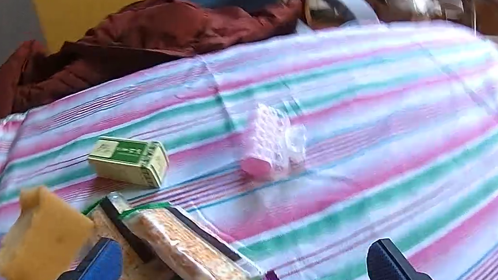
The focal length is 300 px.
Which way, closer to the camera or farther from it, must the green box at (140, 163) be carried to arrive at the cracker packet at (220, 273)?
closer
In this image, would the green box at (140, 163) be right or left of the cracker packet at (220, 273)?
left
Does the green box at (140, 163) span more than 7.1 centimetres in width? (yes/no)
no
